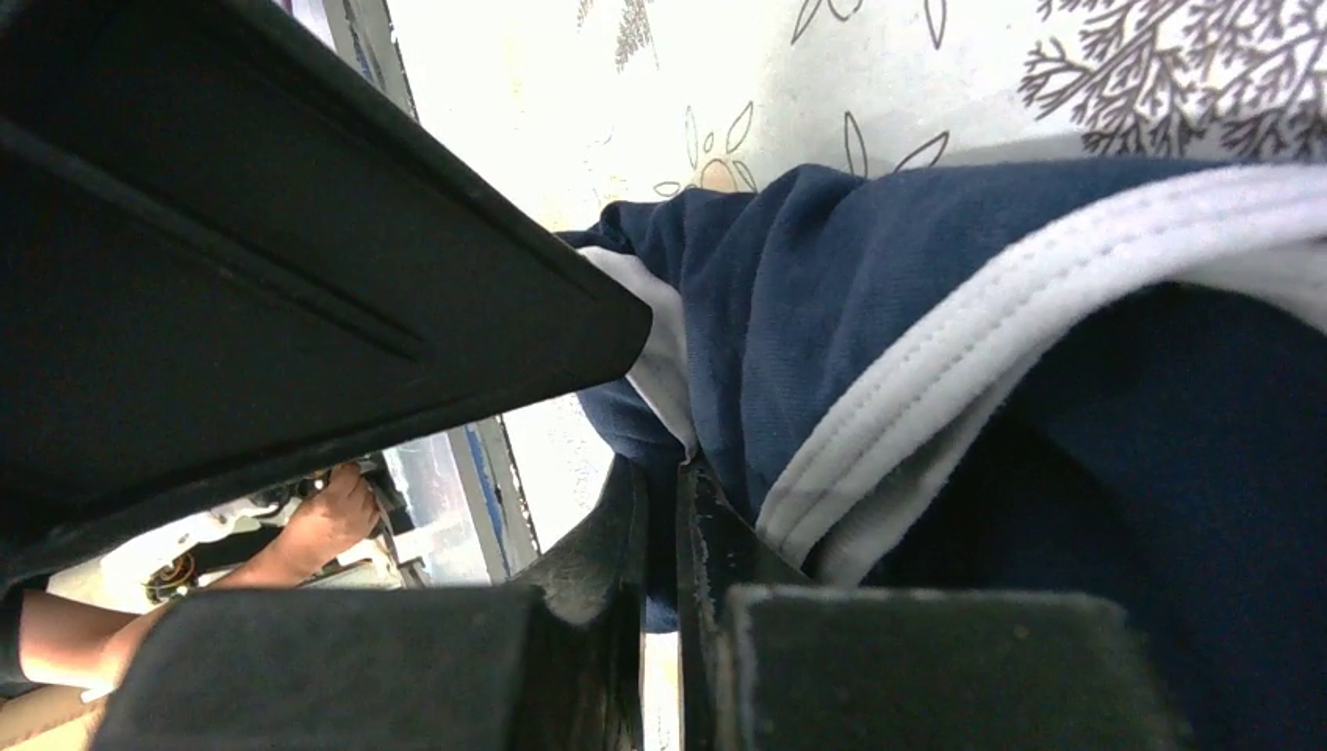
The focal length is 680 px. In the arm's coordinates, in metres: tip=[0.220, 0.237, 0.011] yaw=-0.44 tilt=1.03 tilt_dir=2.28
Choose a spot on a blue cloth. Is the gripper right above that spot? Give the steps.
Blue cloth: at (1135, 493)
Going straight down, the gripper lands at: (703, 451)
Error right in the picture ≈ 0.083 m
Error up in the picture ≈ 0.048 m (measured in the arm's xy plane; from this camera angle, the point appears below the landing spot)
Picture right, in the arm's axes = (cos(yaw), sin(yaw)) = (cos(-0.44), sin(-0.44)) = (0.905, -0.426)
Picture up, in the arm's axes = (-sin(yaw), cos(yaw)) = (0.426, 0.905)
Move = error right × picture right + error up × picture up = 0.083 × (0.905, -0.426) + 0.048 × (0.426, 0.905) = (0.096, 0.008) m
Target = tip + move = (0.220, 0.237) + (0.096, 0.008) = (0.316, 0.245) m
Length of the move = √(0.096² + 0.008²) = 0.096 m
Lined up (within 0.02 m)? 0.096 ≥ 0.02, so no
